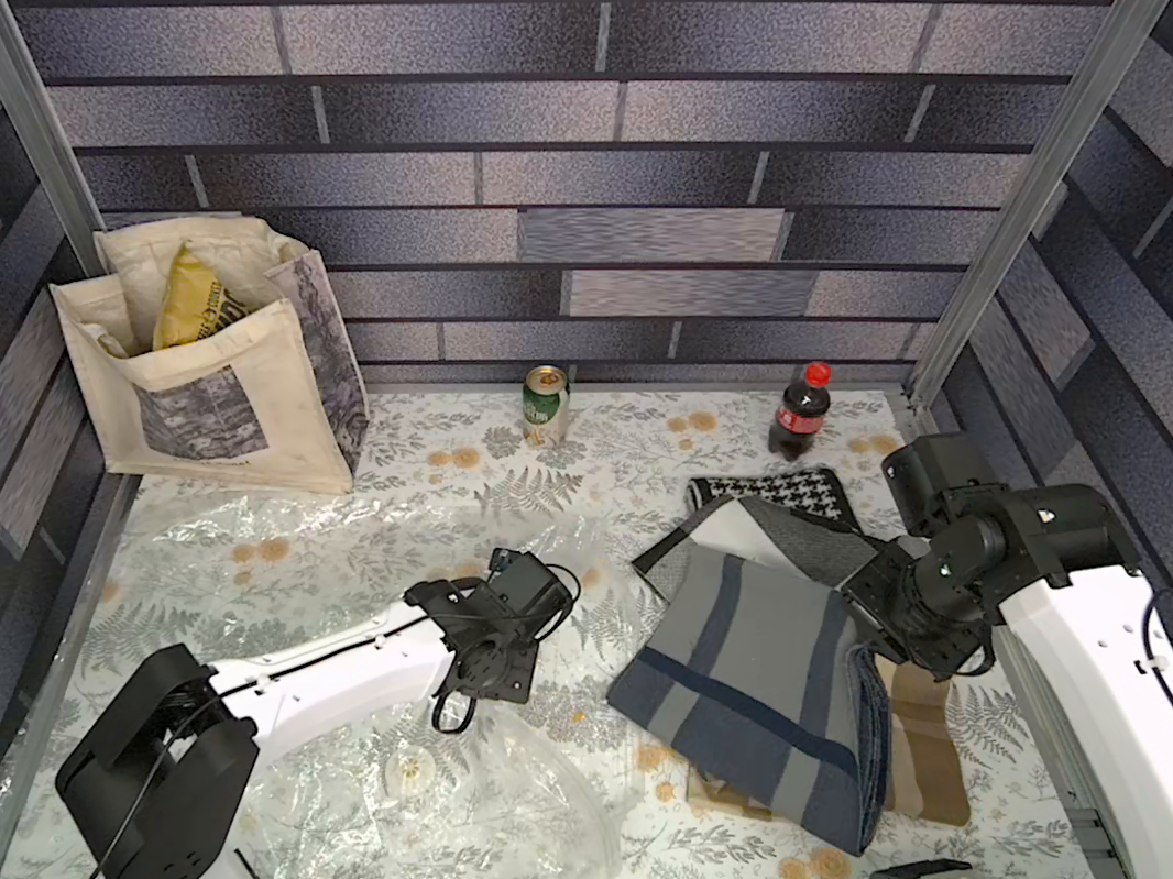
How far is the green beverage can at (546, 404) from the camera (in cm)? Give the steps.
Endpoints: (543, 444), (549, 363)
Actual size ~ 11.5 cm
Size in pixels = sqrt((549 - 543)**2 + (444 - 363)**2) = 81 px
Focal length ~ 800 px
Depth = focal length * actual size / size in pixels = 800 * 11.5 / 81 = 113.6 cm
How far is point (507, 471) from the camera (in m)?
1.138
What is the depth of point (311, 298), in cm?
101.6
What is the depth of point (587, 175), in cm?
101.0
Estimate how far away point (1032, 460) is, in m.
1.022
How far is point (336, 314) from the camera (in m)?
1.042
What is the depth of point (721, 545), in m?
0.995
